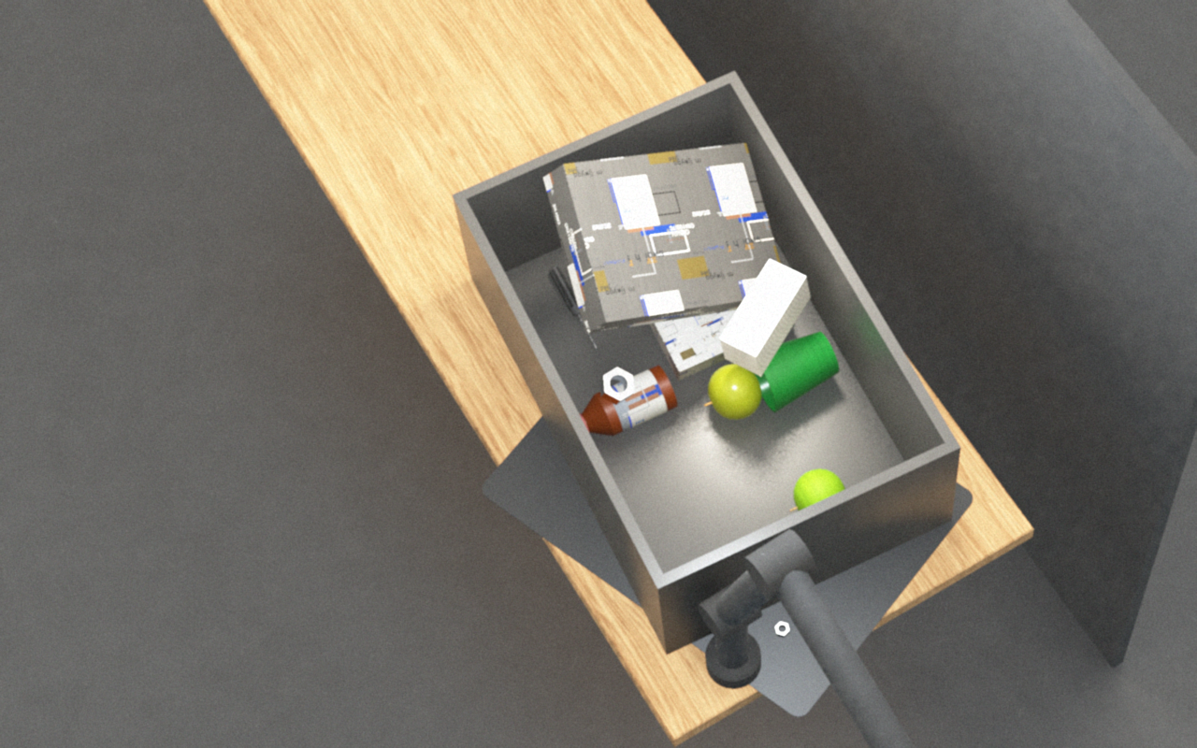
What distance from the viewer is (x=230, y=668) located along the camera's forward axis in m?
4.124

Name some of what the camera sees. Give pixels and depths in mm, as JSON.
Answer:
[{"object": "box", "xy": [661, 234], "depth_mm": 3275}, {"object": "cup", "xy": [797, 369], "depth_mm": 3321}]

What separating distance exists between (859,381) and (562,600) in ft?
3.023

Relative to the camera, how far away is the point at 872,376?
3.305 m

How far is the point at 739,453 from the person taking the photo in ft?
11.007

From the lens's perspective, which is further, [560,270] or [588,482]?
[560,270]

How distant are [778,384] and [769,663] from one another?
35.5 cm

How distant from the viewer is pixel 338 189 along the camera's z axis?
3580 mm

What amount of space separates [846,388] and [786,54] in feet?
2.488

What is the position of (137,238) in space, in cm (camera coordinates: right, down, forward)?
(-79.3, -23.2, 449.0)

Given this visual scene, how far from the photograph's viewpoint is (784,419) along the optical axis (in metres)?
3.372

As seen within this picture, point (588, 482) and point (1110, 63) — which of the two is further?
point (588, 482)

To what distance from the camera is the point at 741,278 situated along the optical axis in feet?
10.891

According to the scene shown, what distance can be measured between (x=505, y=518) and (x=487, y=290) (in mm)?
892

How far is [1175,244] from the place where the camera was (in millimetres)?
2996

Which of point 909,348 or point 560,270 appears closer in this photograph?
point 560,270

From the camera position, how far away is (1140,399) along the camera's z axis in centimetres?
334.3

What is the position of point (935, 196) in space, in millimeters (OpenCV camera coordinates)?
(473, -249, 3665)
